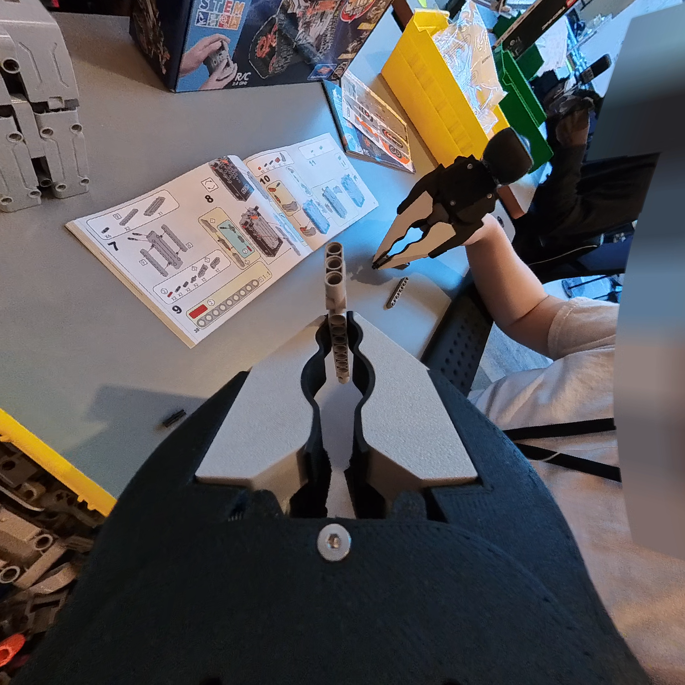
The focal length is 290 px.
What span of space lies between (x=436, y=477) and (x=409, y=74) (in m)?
0.75

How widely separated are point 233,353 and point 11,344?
13.7cm

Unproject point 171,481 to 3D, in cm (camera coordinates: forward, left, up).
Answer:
(6.4, 3.8, -3.1)

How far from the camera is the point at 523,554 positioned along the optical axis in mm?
52

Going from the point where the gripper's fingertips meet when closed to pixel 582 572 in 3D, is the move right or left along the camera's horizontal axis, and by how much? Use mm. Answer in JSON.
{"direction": "right", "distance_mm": 42}

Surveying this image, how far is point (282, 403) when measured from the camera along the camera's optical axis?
83 mm

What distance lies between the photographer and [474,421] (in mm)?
77

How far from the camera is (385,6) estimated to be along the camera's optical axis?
394mm

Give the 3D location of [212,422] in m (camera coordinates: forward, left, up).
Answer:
(0.078, 0.035, -0.022)

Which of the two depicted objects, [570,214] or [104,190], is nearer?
[104,190]

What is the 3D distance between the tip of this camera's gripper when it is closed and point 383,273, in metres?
0.29

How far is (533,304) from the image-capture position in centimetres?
50.0

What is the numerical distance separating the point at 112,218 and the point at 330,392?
0.812 ft

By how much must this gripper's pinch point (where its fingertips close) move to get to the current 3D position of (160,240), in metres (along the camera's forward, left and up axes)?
(0.096, 0.157, 0.073)

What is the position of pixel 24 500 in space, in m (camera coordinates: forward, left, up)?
(0.155, 0.171, -0.085)

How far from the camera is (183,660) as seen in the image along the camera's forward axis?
1.52 inches

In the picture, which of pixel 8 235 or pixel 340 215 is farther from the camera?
pixel 340 215

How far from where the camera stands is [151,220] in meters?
0.25

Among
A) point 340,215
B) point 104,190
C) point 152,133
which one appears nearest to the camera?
point 104,190

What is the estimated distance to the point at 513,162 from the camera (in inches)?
10.14

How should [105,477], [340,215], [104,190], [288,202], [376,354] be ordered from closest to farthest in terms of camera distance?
[376,354] < [105,477] < [104,190] < [288,202] < [340,215]

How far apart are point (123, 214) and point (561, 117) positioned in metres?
1.34

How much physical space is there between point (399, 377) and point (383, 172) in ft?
1.67

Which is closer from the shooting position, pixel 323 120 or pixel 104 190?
pixel 104 190

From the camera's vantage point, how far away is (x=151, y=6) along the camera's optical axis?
24.7cm

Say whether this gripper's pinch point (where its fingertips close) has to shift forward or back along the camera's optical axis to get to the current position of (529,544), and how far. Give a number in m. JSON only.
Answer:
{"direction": "back", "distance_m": 0.100}

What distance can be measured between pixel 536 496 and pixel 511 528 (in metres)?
0.01
